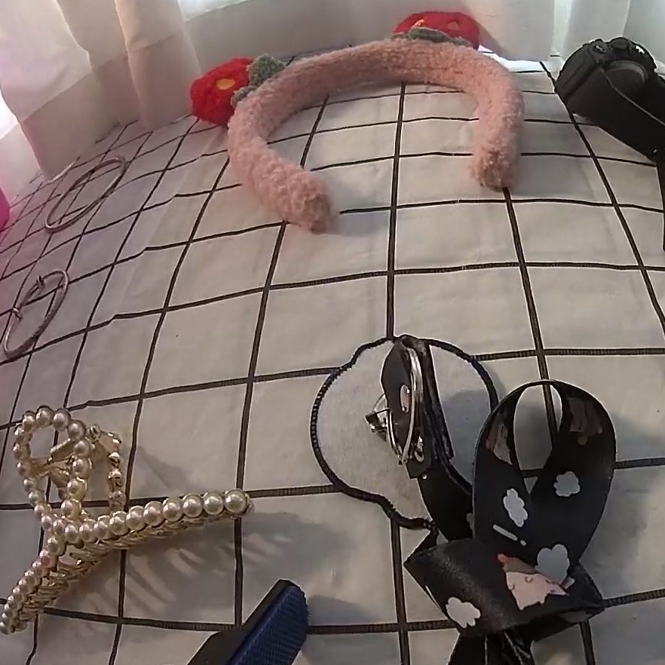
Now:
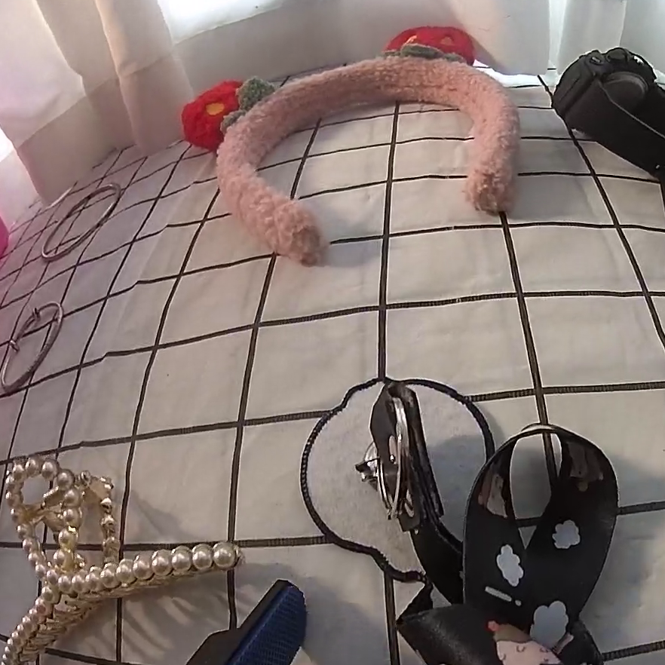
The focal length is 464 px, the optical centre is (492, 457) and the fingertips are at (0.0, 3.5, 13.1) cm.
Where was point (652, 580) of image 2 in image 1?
[648, 531]
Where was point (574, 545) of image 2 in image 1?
[574, 494]
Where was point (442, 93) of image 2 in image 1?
[447, 75]
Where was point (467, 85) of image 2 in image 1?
[473, 68]
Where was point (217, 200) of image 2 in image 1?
[226, 172]
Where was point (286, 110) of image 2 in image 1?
[296, 87]
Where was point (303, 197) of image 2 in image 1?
[313, 169]
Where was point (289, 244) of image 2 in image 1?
[300, 212]
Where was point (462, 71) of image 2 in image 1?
[468, 55]
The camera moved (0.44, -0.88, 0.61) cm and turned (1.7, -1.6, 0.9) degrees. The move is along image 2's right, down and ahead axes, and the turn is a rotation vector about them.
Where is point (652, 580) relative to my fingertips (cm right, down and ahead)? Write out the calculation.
In image 1: (648, 531)
Lens distortion: too large to triangulate
Estimated depth ≈ 11.3 cm
Right of the camera ≈ 4.2 cm
Down from the camera ≈ 3.2 cm
From the fingertips = (right, down, depth) - fingertips = (4.2, 3.2, 11.3) - (0.0, 3.5, 13.1) = (4.2, -0.3, -1.8) cm
Between the fingers? maybe
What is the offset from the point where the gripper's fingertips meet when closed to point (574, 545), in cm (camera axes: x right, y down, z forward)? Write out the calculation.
In image 1: (574, 494)
Lens distortion: small
Without the rotation = (574, 494) rotated by (-1.7, 1.6, -0.9) degrees = (588, 507)
Parallax in y = 507 - 545 = -38 px
Pixels from centre = 507 - 457 = 50 px
Depth = (focal length · move down - pixels from centre · move ahead) / parallax = (464 · (-0.88) - 50 · 0.61) / (-38) = (-408.32 - 30.5) / (-38) = -438.82 / (-38) = 11.5 cm
Right of the camera = (x - centre x) · depth / focal length = (574 - 492) · 11.5 / 464 = 2.0 cm
Down from the camera = (y - centre y) · depth / focal length = (545 - 457) · 11.5 / 464 = 2.2 cm
From the fingertips = (right, down, depth) - fingertips = (2.0, 2.2, 11.5) - (0.0, 3.5, 13.1) = (2.0, -1.3, -1.6) cm
Between the fingers? maybe
